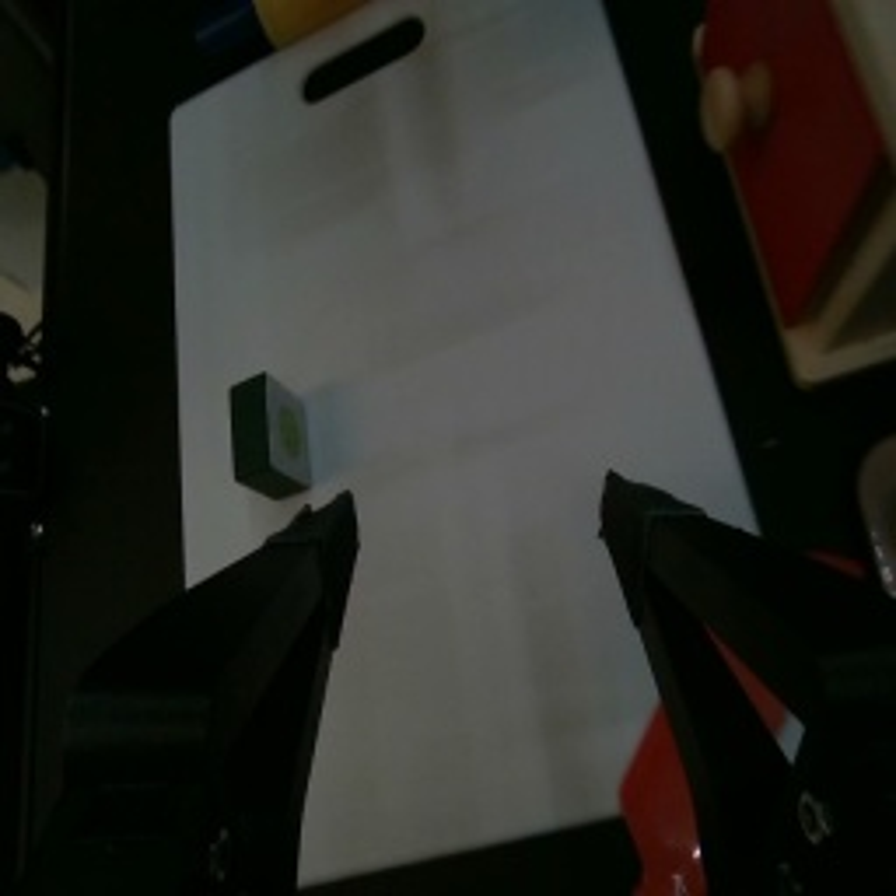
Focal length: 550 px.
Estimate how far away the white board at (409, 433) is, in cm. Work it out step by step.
Physical span ≈ 26.5 cm
Endpoints: (182, 501), (702, 346)
Apparent span = √((702 - 182)² + (501 - 346)²) = 543 px
Depth = focal length × physical span / apparent span = 550 × 26.5 / 543 = 26.8 cm
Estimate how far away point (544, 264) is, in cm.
26.4
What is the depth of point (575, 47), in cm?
28.5
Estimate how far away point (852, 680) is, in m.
0.071
